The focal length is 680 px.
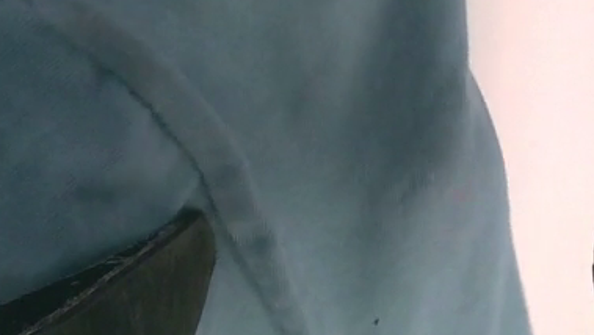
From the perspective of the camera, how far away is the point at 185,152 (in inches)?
5.67

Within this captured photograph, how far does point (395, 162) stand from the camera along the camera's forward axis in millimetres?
177

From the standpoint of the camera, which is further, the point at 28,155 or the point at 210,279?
the point at 210,279

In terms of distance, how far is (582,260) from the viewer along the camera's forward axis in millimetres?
279

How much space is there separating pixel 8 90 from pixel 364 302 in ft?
0.346

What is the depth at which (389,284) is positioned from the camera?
18.9 centimetres

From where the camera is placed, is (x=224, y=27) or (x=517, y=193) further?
(x=517, y=193)

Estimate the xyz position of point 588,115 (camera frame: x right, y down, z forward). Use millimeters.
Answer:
(115, -21, 254)

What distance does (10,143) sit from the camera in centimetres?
12.3

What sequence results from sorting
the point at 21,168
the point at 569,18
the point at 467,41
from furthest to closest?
the point at 569,18 > the point at 467,41 > the point at 21,168

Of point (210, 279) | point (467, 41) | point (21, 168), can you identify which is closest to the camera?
point (21, 168)

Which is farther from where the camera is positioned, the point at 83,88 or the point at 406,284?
the point at 406,284

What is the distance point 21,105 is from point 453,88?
104 mm

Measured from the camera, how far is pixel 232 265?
16.1 centimetres

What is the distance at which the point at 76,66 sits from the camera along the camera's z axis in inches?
5.01

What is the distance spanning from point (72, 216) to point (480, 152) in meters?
0.113

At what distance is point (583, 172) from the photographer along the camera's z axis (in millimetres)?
263

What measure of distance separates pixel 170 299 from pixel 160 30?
0.165ft

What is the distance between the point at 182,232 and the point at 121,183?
15 mm

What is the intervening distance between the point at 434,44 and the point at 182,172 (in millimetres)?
72

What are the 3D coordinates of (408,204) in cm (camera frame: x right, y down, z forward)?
(3.1, 1.0, 18.3)

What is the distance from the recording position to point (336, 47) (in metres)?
0.157

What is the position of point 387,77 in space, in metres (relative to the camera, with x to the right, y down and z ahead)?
(0.023, -0.023, 0.169)
